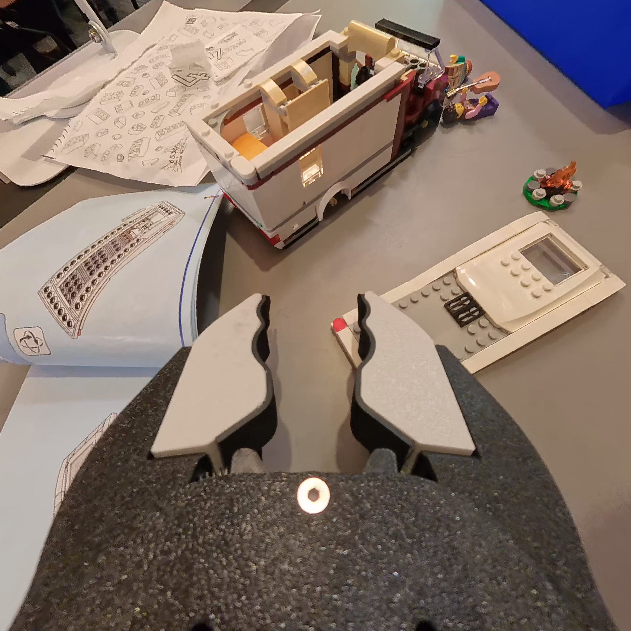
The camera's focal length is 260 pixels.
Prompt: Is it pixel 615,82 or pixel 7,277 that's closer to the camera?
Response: pixel 7,277

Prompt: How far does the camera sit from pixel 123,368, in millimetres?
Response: 166

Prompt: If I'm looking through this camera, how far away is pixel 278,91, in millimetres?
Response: 155

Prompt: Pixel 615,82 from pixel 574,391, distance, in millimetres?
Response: 232

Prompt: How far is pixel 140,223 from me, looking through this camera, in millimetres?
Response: 176

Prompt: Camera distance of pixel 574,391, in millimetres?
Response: 141

